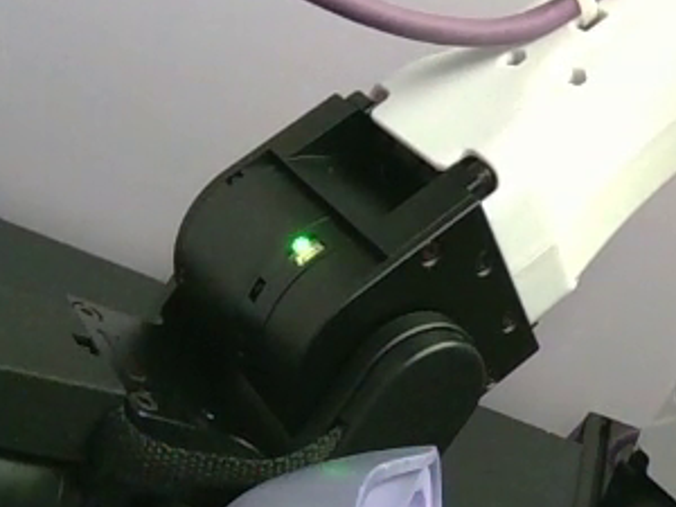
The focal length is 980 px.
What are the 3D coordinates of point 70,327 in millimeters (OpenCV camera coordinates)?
(-56, 17, 229)

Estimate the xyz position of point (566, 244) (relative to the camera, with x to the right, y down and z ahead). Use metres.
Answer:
(0.058, -0.002, 0.243)

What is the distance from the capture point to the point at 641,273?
2.351 ft

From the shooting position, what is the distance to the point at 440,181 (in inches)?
9.01

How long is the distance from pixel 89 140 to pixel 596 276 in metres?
0.400

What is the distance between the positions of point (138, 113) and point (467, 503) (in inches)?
15.14

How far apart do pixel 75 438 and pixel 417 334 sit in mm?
72

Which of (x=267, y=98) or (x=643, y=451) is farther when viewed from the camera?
(x=267, y=98)

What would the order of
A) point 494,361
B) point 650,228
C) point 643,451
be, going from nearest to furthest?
point 494,361 → point 643,451 → point 650,228

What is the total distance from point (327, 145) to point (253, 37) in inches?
20.01

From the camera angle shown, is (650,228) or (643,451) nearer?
(643,451)

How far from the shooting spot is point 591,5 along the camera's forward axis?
0.249 m

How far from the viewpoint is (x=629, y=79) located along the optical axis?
0.243 meters

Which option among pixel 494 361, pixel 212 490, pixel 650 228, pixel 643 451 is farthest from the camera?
pixel 650 228

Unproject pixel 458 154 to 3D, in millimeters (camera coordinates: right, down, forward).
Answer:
(29, -24, 235)

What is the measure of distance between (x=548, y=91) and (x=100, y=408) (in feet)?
0.413

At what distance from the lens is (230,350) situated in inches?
9.38

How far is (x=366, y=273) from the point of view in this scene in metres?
0.217

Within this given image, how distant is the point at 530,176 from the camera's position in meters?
0.233

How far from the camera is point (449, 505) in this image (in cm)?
61.7

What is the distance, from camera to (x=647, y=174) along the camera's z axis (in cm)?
25.4

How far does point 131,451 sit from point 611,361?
1.950 ft

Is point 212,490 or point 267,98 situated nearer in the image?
point 212,490
